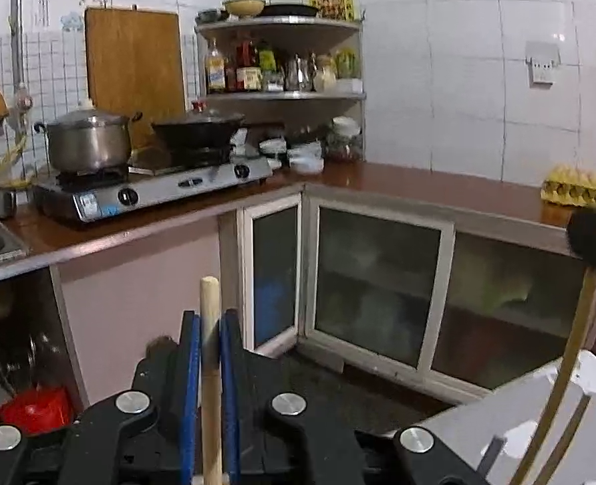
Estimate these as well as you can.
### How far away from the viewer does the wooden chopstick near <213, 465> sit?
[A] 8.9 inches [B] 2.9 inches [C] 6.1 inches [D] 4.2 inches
D

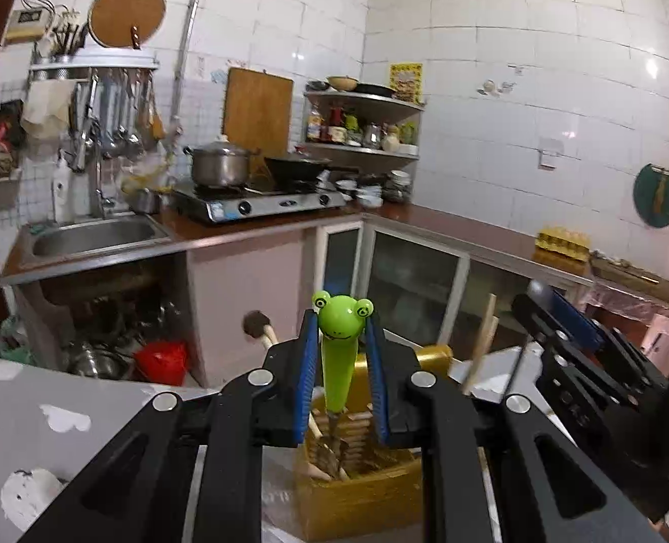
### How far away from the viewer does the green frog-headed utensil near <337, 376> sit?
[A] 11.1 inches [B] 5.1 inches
B

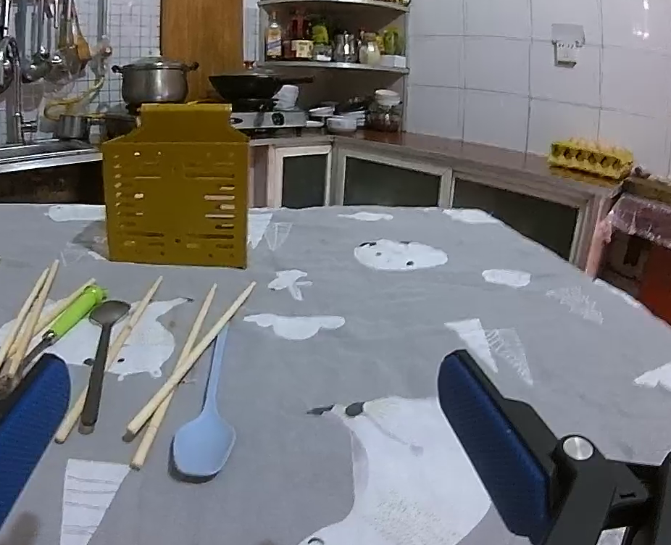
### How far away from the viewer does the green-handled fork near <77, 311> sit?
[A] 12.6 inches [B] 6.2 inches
A

